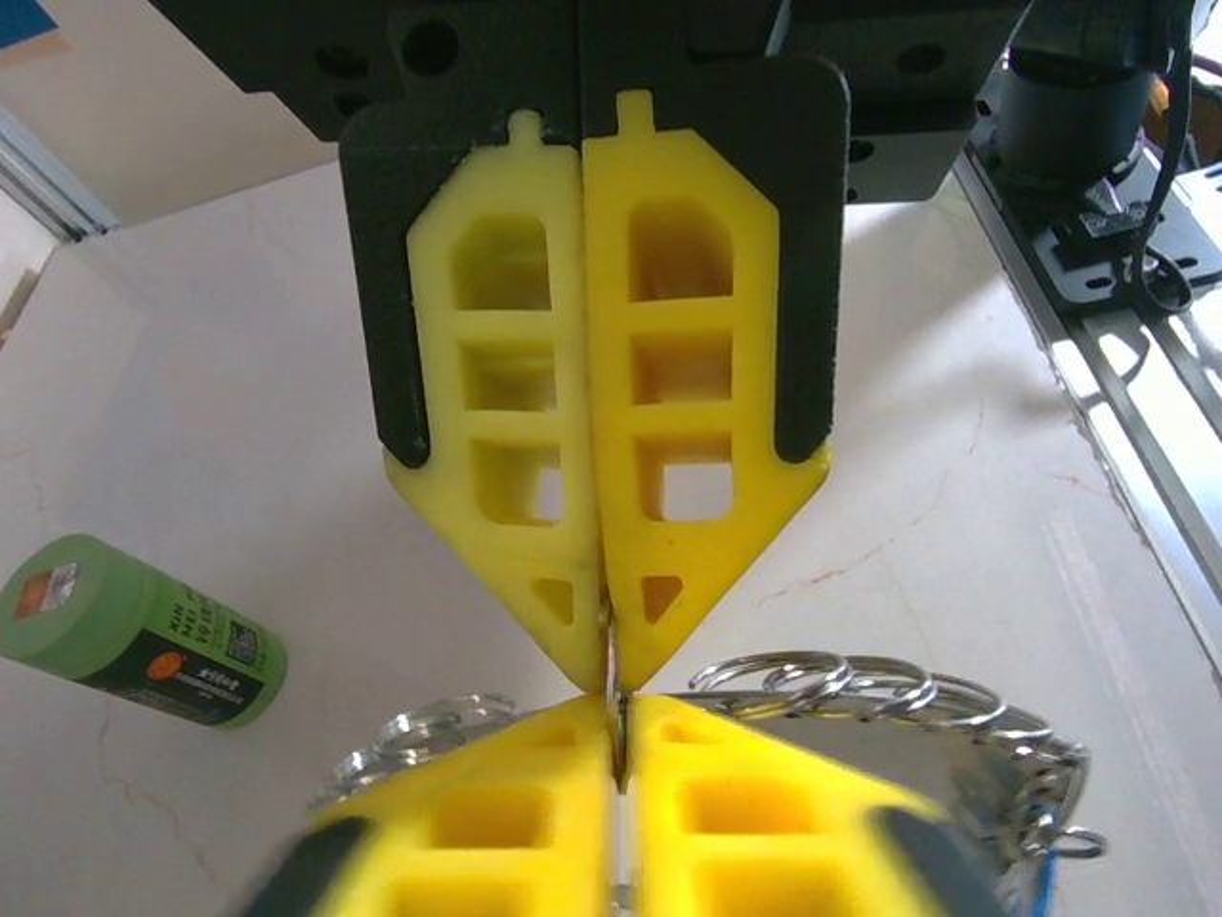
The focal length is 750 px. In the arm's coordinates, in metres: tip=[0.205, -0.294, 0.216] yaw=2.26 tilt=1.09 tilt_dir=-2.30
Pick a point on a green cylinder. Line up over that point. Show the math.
Green cylinder: at (90, 616)
Where the gripper would land: (797, 891)
Error right in the image ≈ -0.228 m
Error up in the image ≈ 0.085 m
Image right, in the arm's axes = (cos(yaw), sin(yaw)) = (cos(2.26), sin(2.26)) = (-0.636, 0.772)
Image up, in the arm's axes = (-sin(yaw), cos(yaw)) = (-0.772, -0.636)
Move = error right * image right + error up * image up = -0.228 * (-0.636, 0.772) + 0.085 * (-0.772, -0.636) = (0.079, -0.230) m
New position = tip + move = (0.205, -0.294) + (0.079, -0.230) = (0.284, -0.524) m
Distance to move = sqrt(0.079^2 + (-0.230)^2) = 0.243 m
Already lined up (within 0.02 m)? 0.243 >= 0.02, so no
